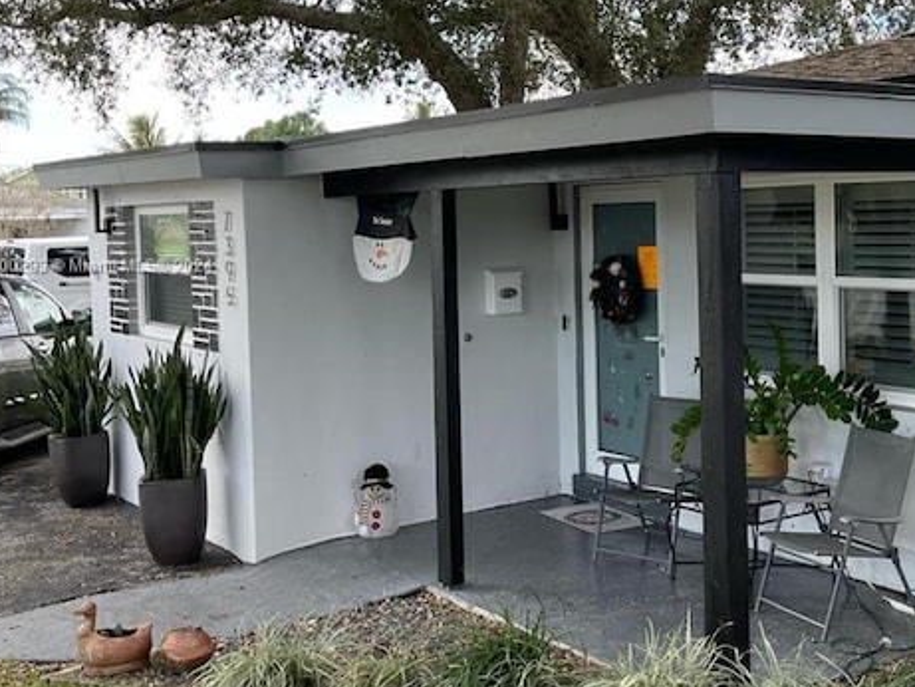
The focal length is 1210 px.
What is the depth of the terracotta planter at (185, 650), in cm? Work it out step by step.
Endpoints: (156, 650), (216, 650)
True span: about 27.7 cm
Span in pixels = 216 - 156 = 60 px
Distance = focal length * true span / span in pixels = 1210 * 27.7 / 60 = 558.6 cm
